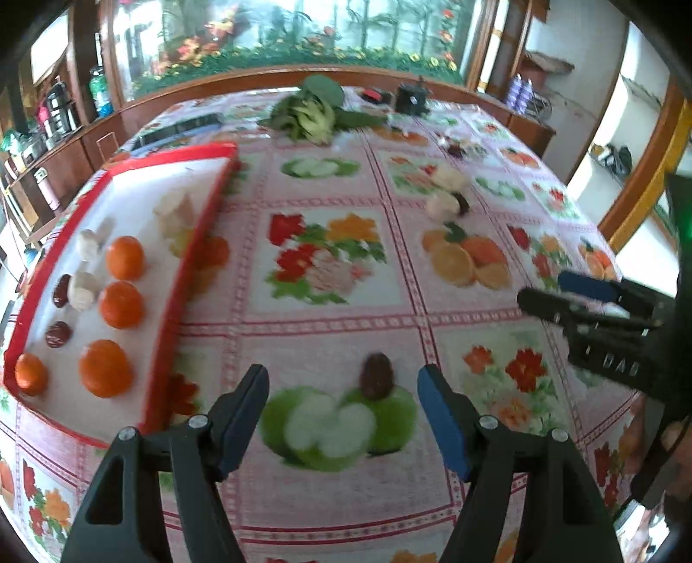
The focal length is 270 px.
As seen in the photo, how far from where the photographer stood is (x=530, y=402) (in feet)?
0.460

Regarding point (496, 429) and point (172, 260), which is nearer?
point (496, 429)

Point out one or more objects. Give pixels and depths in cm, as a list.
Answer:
- red-rimmed white tray [200, 232]: 16.5 cm
- dark red date [377, 376]: 13.7 cm

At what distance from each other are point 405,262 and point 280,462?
0.159m

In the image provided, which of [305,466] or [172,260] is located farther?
[172,260]

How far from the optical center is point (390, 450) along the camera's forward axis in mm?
124

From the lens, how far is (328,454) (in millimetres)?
120

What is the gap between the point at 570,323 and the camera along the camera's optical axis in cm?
10.5

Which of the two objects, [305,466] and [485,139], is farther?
[485,139]

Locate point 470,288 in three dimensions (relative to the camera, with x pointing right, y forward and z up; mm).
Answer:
(99, 190, 8)

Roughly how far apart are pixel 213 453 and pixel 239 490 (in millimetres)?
70

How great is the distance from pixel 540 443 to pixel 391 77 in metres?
1.347

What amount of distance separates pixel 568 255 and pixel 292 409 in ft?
1.098

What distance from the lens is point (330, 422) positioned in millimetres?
131

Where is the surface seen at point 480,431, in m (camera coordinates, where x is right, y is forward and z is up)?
(0.043, 0.067, -0.041)

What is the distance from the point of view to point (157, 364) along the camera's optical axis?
11.1 cm

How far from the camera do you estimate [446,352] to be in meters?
0.158

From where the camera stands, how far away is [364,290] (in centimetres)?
17.8
